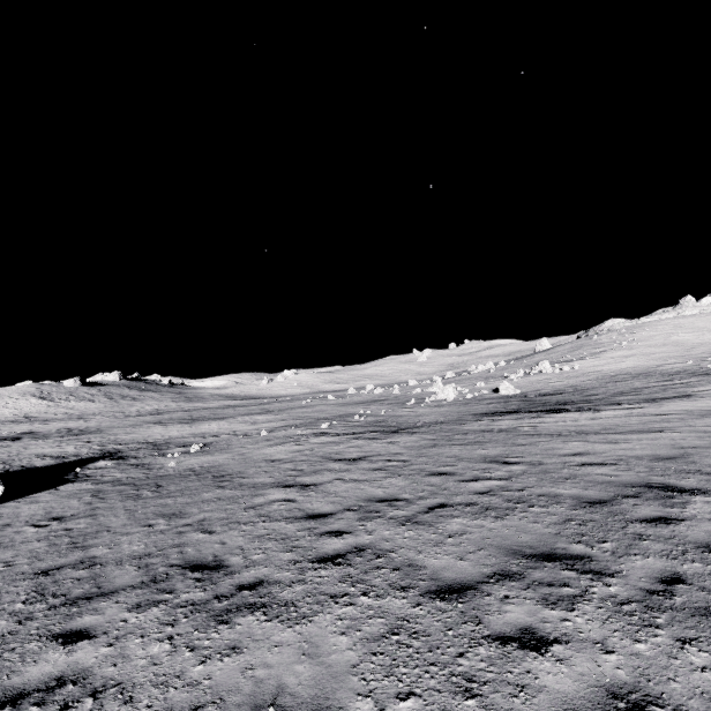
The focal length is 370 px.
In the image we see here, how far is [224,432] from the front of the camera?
2838 cm

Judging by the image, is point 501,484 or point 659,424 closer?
point 501,484

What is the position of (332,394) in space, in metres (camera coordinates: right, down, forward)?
(-3.84, 6.83, 63.65)

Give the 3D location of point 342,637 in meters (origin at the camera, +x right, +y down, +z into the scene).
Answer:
(-0.15, 3.33, 4.34)

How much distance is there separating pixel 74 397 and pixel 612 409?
84542 mm

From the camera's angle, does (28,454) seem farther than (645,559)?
Yes

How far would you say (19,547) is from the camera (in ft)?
29.9

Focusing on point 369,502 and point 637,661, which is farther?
point 369,502

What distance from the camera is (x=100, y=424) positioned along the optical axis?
43266 millimetres

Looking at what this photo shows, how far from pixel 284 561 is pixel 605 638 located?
4684 millimetres

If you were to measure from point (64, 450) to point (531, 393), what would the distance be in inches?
1411

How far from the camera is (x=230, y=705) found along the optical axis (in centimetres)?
361

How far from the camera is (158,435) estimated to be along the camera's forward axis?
98.0ft

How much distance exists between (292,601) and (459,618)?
229 cm

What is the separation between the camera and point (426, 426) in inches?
786

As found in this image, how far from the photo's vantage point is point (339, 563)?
609 centimetres

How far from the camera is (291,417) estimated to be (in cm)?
3345

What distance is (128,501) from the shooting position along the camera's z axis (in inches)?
479

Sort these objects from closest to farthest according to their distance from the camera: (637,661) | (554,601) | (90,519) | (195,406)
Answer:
(637,661), (554,601), (90,519), (195,406)

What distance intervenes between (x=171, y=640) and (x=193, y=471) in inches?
487

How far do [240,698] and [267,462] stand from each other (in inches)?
483

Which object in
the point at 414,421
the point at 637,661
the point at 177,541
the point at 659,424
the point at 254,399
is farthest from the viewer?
the point at 254,399

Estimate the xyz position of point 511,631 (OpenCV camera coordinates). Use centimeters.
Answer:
(174, 309, 409)
